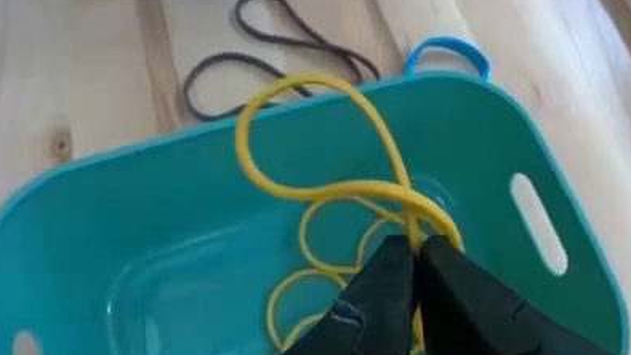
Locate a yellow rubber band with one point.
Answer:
[329,144]

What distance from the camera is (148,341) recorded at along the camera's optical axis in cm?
18.0

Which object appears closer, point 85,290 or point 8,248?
point 8,248

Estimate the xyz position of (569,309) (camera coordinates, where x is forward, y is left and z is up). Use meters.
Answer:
(0.145, -0.074, -0.039)

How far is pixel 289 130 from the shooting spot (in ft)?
0.516

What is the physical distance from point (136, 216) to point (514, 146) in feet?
0.393

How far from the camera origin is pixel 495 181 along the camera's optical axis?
0.170 metres

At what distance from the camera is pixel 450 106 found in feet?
0.532

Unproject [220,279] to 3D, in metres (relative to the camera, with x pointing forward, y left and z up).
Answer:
(0.188, 0.033, -0.036)

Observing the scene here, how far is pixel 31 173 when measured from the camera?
0.207m

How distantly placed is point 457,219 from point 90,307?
12.9cm

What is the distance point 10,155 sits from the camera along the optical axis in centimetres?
21.0

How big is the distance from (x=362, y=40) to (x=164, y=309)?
13.8cm

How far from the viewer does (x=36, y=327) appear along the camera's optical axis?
14.6cm

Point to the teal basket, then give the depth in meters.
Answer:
(40,250), 0.150 meters

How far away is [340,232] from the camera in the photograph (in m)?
0.194

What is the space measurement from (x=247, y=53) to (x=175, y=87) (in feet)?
0.109

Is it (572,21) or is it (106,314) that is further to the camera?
(572,21)

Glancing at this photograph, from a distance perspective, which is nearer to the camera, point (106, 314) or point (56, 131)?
point (106, 314)
